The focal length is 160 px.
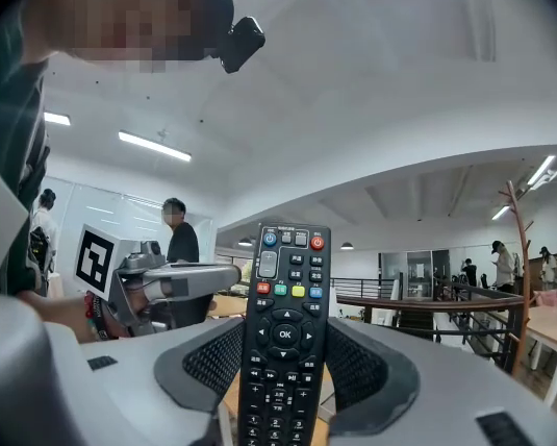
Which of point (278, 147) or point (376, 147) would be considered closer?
point (376, 147)

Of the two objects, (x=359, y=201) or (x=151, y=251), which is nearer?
(x=151, y=251)

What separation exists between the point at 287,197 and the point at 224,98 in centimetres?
205.4

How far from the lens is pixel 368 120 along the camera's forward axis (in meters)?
1.602

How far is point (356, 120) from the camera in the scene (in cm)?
173.2

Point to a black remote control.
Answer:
(284, 358)

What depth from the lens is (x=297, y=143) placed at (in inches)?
97.56

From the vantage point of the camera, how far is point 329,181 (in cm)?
177.8

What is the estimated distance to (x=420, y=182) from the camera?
3357mm

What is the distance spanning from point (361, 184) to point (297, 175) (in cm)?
94.6

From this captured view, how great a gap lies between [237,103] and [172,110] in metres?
1.276

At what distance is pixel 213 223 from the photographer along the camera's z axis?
3.787 m

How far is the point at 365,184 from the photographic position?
1573 millimetres

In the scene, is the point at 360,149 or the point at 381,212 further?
the point at 381,212

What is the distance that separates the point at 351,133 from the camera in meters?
1.742

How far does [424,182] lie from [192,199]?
6061 mm

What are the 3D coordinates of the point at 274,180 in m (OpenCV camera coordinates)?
(-0.072, -0.713, 2.627)

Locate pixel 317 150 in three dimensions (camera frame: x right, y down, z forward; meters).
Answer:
(0.532, -1.029, 2.101)
